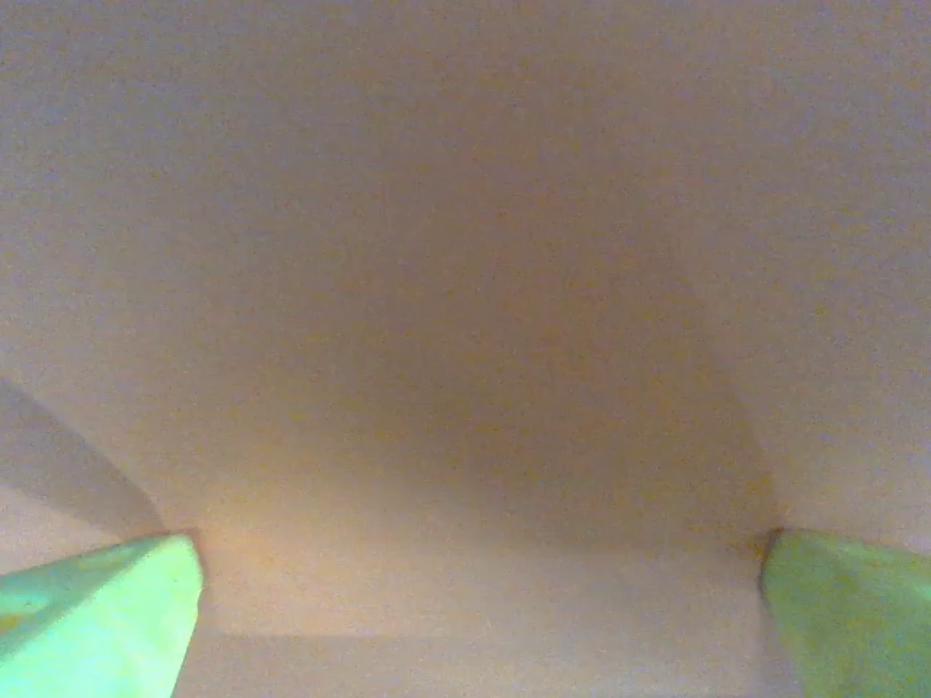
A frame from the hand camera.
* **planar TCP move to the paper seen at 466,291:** Left 0 inches; up 2 inches
